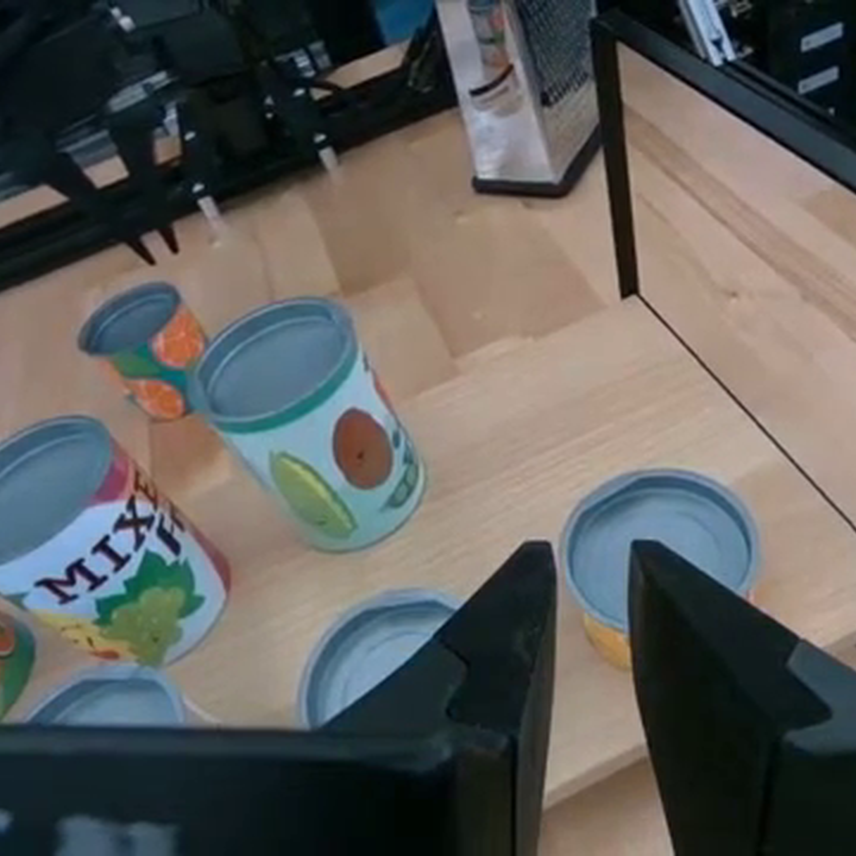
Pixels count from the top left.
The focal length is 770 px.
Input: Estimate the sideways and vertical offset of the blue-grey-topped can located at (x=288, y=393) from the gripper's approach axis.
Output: Left: 0.092 m, down: 0.024 m
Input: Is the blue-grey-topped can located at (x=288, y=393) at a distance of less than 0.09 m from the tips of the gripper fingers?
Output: No
